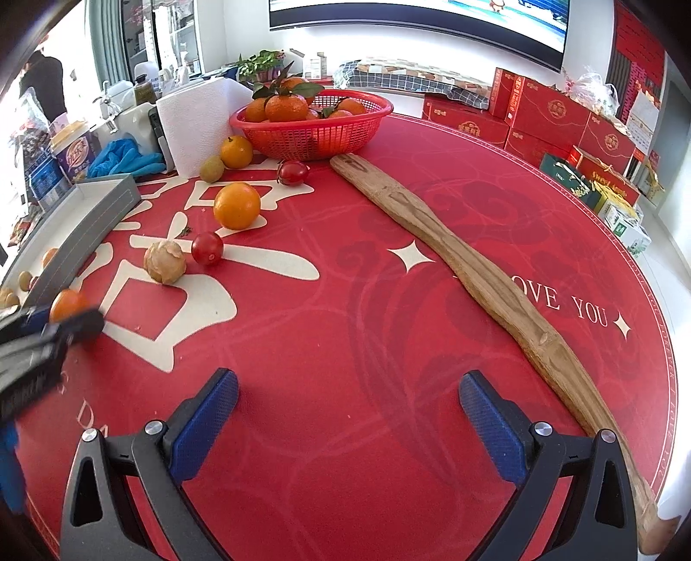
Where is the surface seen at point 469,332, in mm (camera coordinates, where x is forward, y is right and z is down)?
(130, 64, 19)

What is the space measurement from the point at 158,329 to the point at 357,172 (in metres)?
0.188

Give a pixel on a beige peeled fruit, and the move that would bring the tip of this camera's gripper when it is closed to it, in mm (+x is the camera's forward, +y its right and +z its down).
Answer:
[165, 268], offset (1, -109, -52)

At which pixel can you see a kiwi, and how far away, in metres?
(212, 168), 0.206 metres

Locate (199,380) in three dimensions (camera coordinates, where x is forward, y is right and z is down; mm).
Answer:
(112, -73, 42)

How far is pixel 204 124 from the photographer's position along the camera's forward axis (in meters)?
0.193

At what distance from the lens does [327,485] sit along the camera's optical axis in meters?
0.088

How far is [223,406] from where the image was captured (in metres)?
0.093

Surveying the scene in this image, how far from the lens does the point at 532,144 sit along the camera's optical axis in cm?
90.0

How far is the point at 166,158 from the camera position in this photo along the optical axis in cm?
22.3

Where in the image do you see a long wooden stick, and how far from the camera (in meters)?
(467, 268), 0.145 meters

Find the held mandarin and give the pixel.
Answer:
[67,304]

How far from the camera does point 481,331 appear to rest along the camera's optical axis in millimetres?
130

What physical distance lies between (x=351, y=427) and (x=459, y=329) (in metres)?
0.074

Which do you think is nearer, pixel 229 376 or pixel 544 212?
pixel 229 376

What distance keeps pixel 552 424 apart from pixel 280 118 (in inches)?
12.08

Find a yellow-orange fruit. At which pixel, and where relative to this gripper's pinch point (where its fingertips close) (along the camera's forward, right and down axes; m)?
[236, 205], offset (0.026, -0.073, -0.094)

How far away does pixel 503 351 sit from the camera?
0.401 ft

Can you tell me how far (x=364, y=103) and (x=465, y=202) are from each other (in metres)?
0.185

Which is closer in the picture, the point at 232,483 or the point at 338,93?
the point at 232,483

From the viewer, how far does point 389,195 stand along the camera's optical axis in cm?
18.5

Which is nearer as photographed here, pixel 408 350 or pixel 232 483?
pixel 232 483
